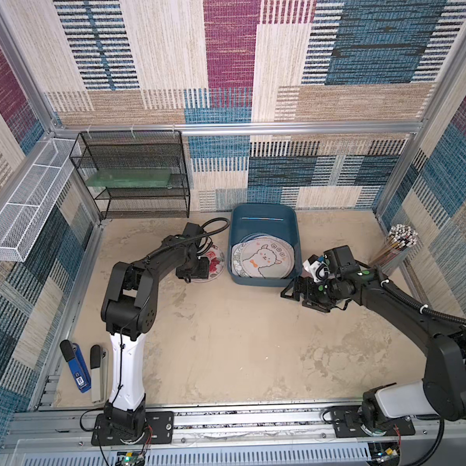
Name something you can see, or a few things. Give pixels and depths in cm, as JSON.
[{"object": "clear cup of pencils", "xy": [401, 237], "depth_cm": 89.9}]
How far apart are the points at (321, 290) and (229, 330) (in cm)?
32.6
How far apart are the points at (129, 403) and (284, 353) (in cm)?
44.6
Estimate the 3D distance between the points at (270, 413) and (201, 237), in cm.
52.1
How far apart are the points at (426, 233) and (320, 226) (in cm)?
35.7
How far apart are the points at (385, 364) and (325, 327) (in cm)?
18.8
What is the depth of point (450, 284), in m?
0.888
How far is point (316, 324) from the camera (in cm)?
92.6
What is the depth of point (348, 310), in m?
0.752
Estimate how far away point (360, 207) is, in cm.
126.9
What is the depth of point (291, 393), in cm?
80.5
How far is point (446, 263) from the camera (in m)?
0.904
